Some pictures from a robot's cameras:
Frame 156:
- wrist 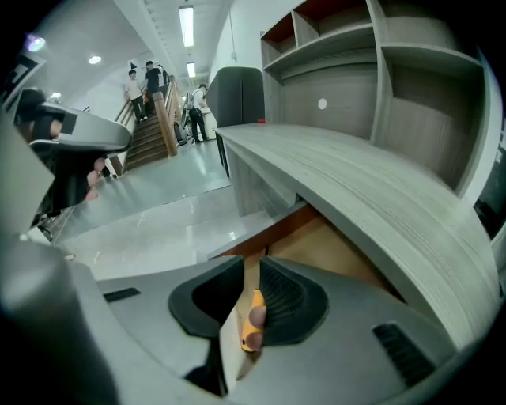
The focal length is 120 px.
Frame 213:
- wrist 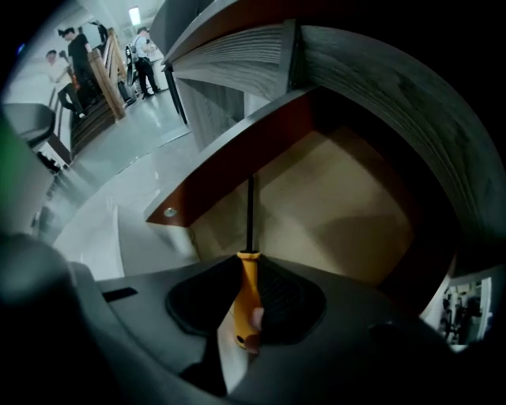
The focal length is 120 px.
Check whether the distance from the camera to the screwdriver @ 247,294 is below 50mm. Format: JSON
{"estimate": false}
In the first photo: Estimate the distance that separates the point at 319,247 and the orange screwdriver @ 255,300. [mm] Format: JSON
{"estimate_mm": 125}
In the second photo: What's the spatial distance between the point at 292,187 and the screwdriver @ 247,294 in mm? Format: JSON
{"estimate_mm": 113}
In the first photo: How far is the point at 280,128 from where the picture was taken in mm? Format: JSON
{"estimate_mm": 387}
